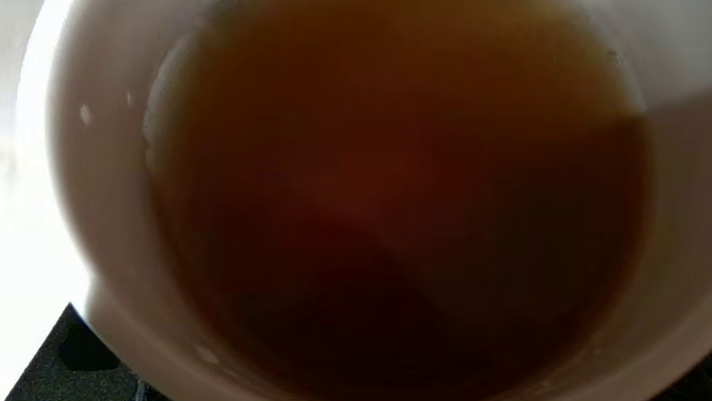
- distance camera to the point at 37,266 (mm): 214
- the point at 37,266 ↔ the point at 0,284 distance (mm): 15
- depth reading for the point at 0,284 (mm): 213
- the point at 2,69 distance from viewpoint (mm): 236
- Euclidean the point at 34,273–the point at 2,69 (mm): 83
- measured depth of the point at 34,273 (mm): 213
